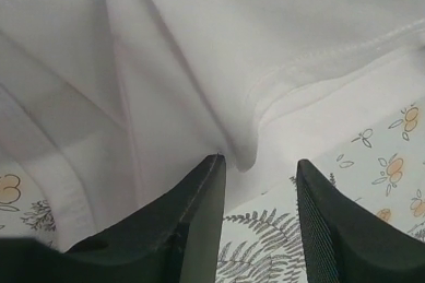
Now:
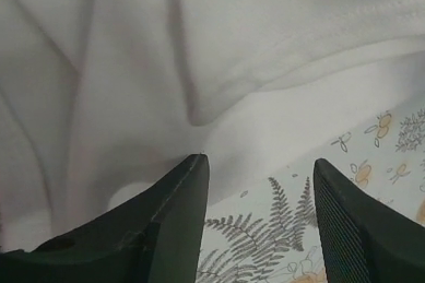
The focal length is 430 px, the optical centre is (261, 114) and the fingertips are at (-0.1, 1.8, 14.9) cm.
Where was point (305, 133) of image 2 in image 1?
[321, 136]
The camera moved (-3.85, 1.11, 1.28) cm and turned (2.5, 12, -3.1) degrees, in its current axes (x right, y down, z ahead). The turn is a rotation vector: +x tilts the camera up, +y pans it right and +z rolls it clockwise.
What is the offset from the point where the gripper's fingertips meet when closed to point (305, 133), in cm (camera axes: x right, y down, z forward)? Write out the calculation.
In image 1: (321, 136)
Lens distortion: small
With the camera's turn undone = (321, 136) rotated by (-2.5, -12, 3.1) degrees = (229, 155)
Shift in x = 229 - 305 = -76 px
Pixels from centre = 229 - 261 = -32 px
Depth = (focal length * move right - pixels from centre * move ahead) / shift = (430 * (-3.85) - (-32) * 1.28) / (-76) = (-1655.5 - (-40.96)) / (-76) = -1614.54 / (-76) = 21.2 cm
Right of the camera = (x - centre x) * depth / focal length = (305 - 261) * 21.2 / 430 = 2.2 cm
Down from the camera = (y - centre y) * depth / focal length = (133 - 114) * 21.2 / 430 = 0.9 cm
From the fingertips = (right, down, depth) - fingertips = (2.2, 0.9, 21.2) - (-0.1, 1.8, 14.9) = (2.3, -0.9, 6.3) cm
Between the fingers? no
